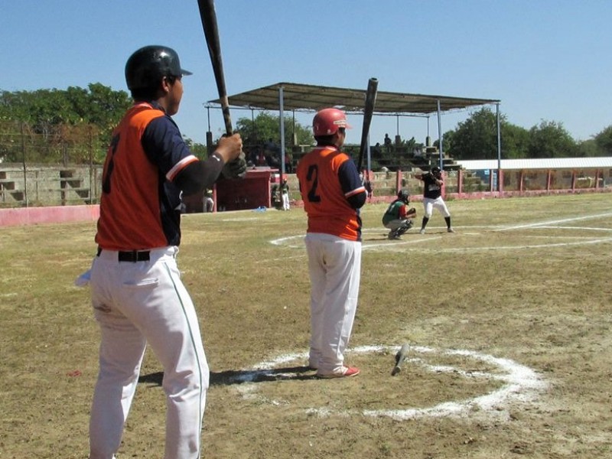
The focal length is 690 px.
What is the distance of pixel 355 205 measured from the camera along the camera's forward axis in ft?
18.9

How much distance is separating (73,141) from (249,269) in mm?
23498

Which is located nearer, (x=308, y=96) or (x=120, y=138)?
(x=120, y=138)

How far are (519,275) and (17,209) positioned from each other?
20723 mm

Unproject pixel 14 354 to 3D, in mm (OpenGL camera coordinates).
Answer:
(-2857, -1225, -6746)

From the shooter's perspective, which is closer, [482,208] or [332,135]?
[332,135]

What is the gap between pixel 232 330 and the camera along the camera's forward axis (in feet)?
24.6

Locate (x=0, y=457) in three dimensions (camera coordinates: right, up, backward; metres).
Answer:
(-1.86, -1.39, -4.20)

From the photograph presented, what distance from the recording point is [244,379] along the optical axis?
5.70 metres

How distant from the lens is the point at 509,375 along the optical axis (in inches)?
217

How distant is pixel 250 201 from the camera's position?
38.1m

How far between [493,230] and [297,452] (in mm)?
14693

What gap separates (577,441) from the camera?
4.09 metres

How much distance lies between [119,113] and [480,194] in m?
39.9

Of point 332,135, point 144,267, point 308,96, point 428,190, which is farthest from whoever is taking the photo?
point 308,96

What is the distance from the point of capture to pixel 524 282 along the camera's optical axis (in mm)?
9617

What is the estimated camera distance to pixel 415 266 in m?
11.6

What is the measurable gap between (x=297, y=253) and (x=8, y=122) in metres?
21.1

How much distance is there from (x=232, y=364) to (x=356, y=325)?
1.81 metres

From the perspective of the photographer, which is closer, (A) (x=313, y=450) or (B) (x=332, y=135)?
(A) (x=313, y=450)

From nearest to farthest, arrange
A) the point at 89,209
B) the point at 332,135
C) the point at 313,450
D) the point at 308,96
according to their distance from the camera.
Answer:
the point at 313,450
the point at 332,135
the point at 89,209
the point at 308,96

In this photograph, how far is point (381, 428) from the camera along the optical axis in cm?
442

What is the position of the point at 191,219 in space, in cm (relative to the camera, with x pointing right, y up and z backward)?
(-466, 39, -2809)
